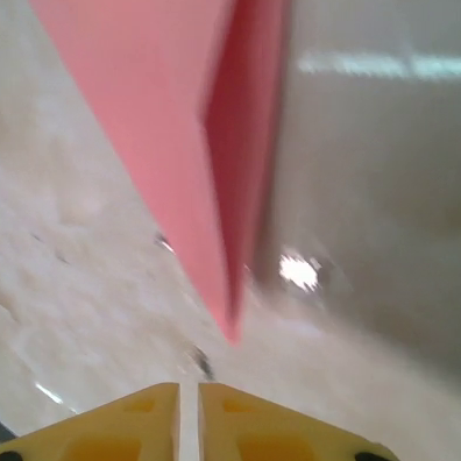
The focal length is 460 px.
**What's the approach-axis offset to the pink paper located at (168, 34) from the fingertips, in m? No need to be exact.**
0.05

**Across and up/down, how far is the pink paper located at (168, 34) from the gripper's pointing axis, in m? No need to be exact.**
0.01 to the left, 0.07 up

